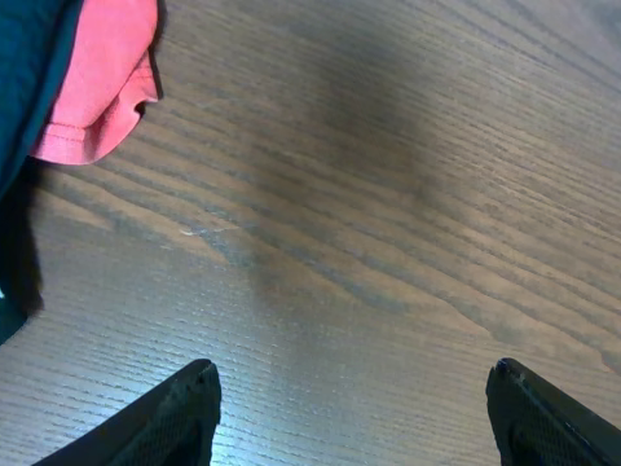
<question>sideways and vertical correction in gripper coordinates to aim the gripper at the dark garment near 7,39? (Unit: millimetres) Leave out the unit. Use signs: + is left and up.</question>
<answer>143, 69</answer>
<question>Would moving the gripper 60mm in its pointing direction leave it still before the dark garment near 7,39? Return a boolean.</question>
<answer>True</answer>
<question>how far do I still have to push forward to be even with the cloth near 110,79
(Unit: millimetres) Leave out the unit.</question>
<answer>144</answer>
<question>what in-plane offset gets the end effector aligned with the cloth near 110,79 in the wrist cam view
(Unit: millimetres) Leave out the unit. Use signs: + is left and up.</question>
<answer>119, 50</answer>
